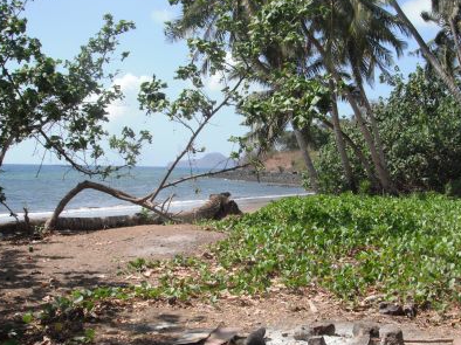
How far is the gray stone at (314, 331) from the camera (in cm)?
516.4
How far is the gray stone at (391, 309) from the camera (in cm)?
599.6
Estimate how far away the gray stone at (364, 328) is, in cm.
509.6
